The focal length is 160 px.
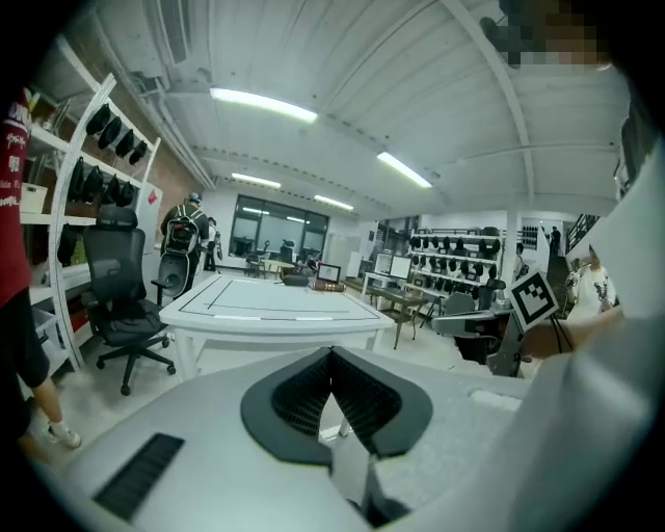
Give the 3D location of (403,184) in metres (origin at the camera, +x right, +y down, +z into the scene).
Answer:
(1.649, -1.894, 3.172)

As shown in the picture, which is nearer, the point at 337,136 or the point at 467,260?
the point at 337,136

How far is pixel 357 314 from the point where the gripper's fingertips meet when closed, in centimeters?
56.2

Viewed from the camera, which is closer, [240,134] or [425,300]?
[425,300]

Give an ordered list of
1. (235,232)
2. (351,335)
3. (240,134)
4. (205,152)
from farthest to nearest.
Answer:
(235,232)
(205,152)
(240,134)
(351,335)

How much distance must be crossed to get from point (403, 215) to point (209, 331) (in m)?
5.80

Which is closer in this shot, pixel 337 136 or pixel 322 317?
pixel 322 317

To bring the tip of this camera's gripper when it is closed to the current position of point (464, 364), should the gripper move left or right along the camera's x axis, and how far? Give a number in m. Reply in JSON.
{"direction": "right", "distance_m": 1.670}

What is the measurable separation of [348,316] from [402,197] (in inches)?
170.44

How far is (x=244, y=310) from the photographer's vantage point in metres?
0.47

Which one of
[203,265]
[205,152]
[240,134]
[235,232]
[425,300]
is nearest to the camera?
[425,300]

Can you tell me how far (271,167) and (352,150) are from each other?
199.6 cm

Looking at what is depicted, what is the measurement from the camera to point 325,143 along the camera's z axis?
92.67 inches

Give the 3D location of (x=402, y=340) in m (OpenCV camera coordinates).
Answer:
(1.024, 1.067, 2.034)

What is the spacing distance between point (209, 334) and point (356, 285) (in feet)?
17.06

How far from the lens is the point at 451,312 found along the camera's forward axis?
2.16m

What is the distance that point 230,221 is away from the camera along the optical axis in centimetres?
435.9

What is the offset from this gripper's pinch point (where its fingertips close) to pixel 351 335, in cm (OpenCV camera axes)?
(6.5, 19.6, 43.2)

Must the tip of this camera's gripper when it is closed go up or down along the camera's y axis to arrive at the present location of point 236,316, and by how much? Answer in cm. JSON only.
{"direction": "down", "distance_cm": 9.4}

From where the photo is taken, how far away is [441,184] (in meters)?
2.67

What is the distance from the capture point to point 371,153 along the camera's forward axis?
2.39 metres

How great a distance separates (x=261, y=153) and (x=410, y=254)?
4.14 m

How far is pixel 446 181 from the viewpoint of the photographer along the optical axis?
2.50 metres

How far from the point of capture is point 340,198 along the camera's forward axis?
4577 mm

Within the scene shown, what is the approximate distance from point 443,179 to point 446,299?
2315mm

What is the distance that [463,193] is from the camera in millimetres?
2658

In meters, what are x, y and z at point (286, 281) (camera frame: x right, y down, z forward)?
(-0.266, 0.084, 0.893)
